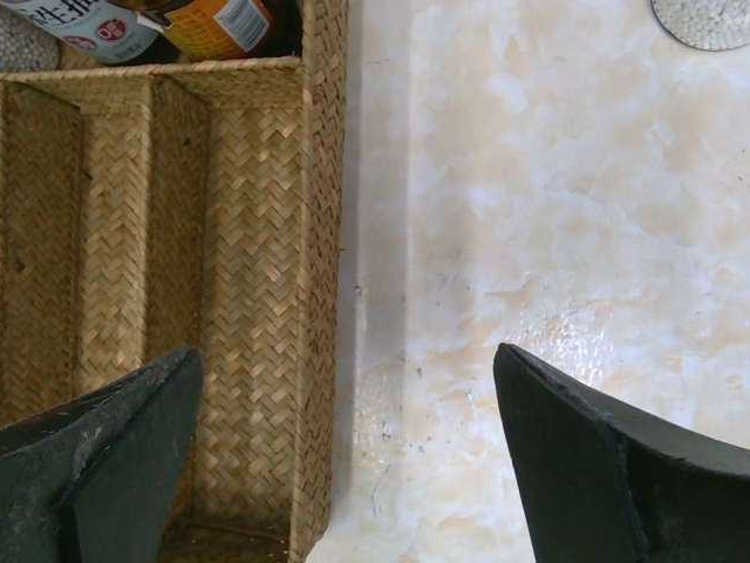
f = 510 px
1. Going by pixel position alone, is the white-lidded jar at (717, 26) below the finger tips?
No
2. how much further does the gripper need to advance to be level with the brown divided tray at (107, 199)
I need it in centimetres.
~16.4cm
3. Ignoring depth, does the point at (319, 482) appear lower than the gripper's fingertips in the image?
Yes
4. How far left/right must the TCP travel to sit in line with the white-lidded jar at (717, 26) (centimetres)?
Right: 18.1cm
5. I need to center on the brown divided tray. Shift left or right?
Left
